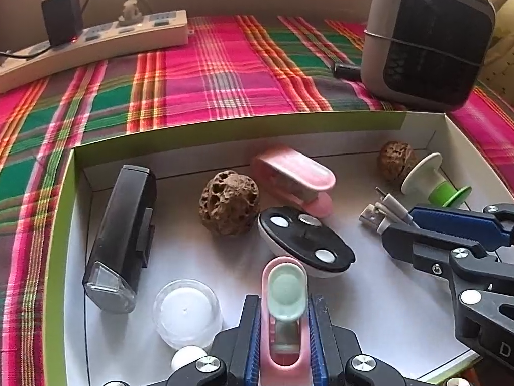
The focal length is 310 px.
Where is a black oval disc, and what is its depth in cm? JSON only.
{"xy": [306, 240], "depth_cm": 13.1}
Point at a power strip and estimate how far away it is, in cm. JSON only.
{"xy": [92, 44], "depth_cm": 24.7}
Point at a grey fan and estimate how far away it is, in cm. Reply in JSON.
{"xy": [428, 39], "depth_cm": 20.0}
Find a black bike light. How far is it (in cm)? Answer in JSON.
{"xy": [122, 235], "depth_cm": 11.5}
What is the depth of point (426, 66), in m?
0.220
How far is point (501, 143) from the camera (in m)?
0.262
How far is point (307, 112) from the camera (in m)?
0.164
